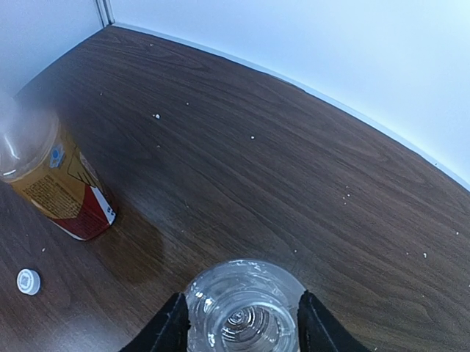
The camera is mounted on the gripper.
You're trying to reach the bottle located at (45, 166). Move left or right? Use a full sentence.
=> From the hand's current position, the bottle located at (45, 166) is to the left.
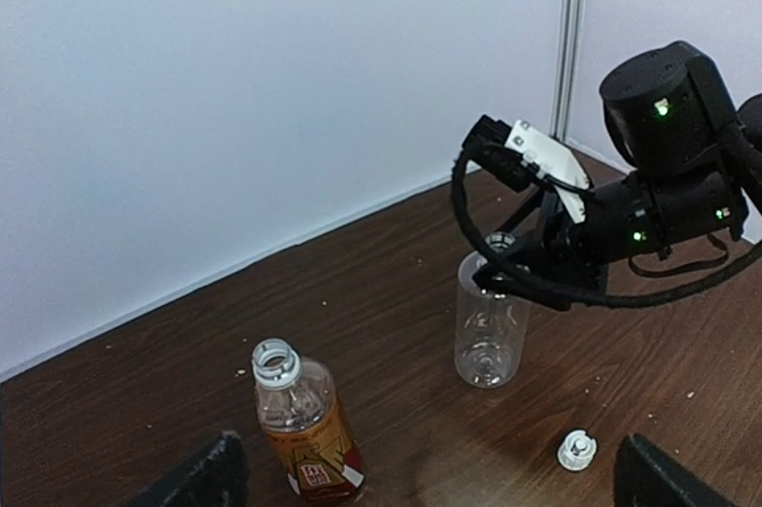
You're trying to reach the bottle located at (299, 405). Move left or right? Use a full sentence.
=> From the hand's current position, the bottle located at (299, 405) is to the left.
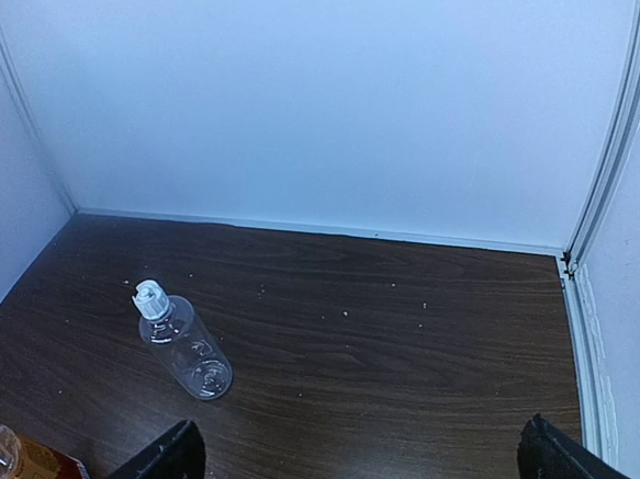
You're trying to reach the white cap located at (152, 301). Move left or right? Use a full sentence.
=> From the hand's current position, the white cap located at (152, 301) is to the left.
